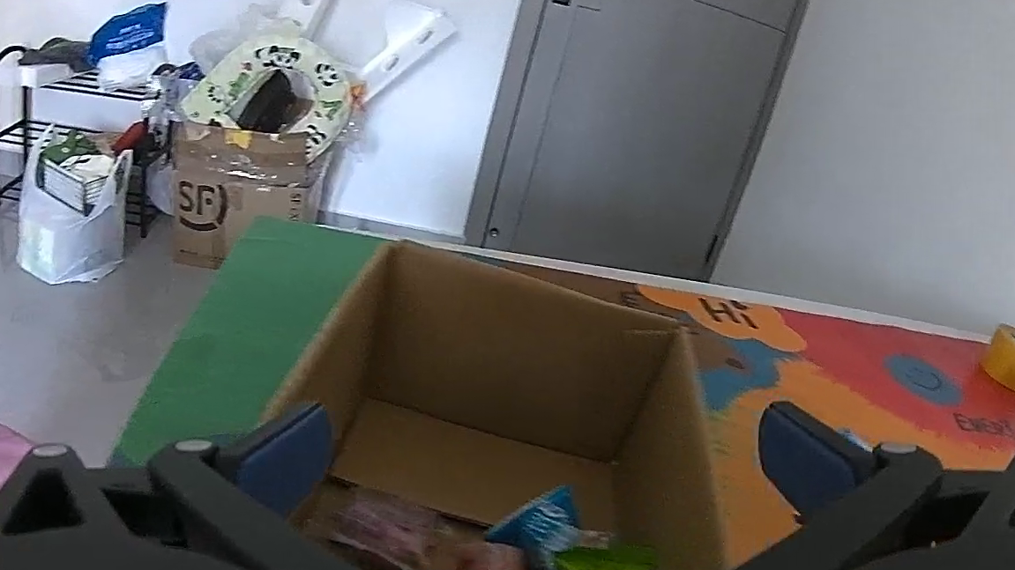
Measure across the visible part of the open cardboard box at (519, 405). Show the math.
True span ≈ 15.8 cm
Endpoints: (314, 339), (715, 469)
Apparent span = √((715 − 314)² + (469 − 339)²) = 422 px
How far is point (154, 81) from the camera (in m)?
1.499
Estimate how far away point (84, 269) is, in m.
1.437
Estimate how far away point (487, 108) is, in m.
1.939
